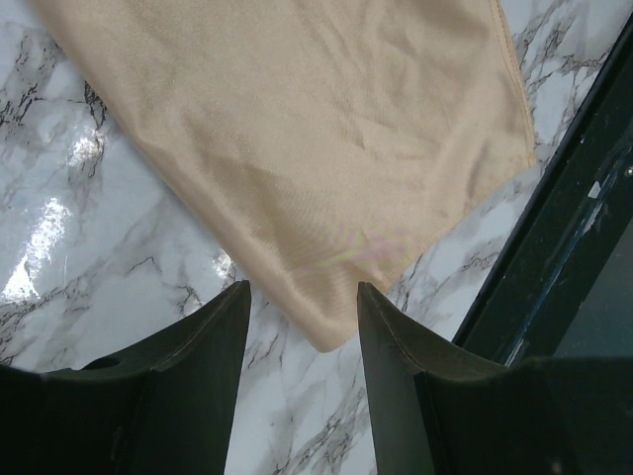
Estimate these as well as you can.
estimated 3D distance, pixel (388, 199) to pixel (77, 116): 185 millimetres
3D distance between pixel (93, 316) and pixel (45, 147): 89 millimetres
distance from camera to pixel (388, 199): 266 millimetres
depth to pixel (154, 124): 197 millimetres
distance from camera to pixel (93, 316): 209 millimetres
pixel (137, 48) distance from lens: 185 millimetres
distant one of pixel (489, 316), pixel (77, 116): Pixel (489, 316)
pixel (45, 147) camera range: 181 millimetres
